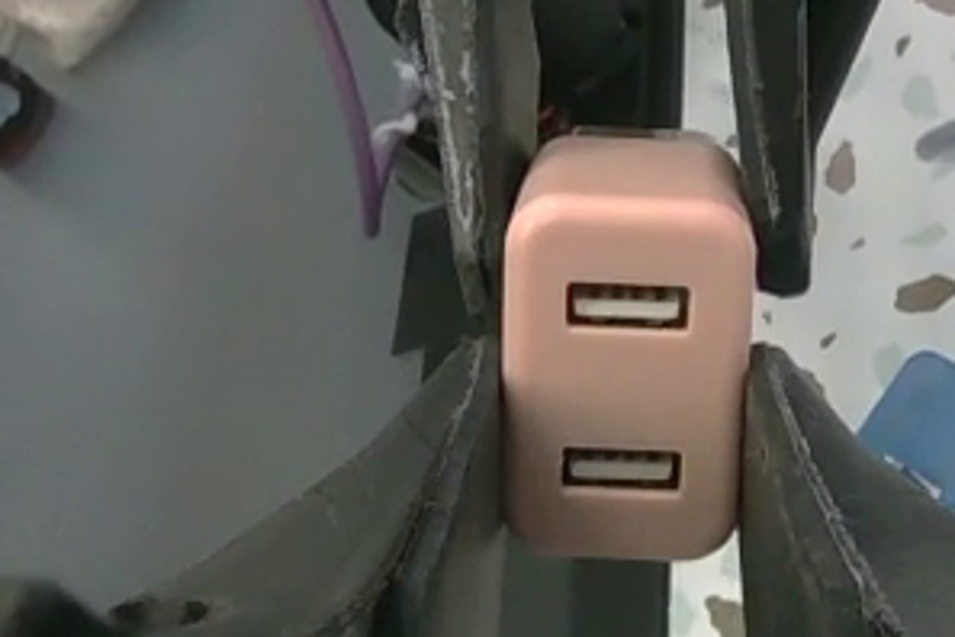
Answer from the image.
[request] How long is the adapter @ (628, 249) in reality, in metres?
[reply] 0.046 metres
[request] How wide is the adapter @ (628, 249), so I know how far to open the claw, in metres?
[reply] 0.025 metres
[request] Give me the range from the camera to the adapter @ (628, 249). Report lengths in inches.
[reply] 5.0 inches
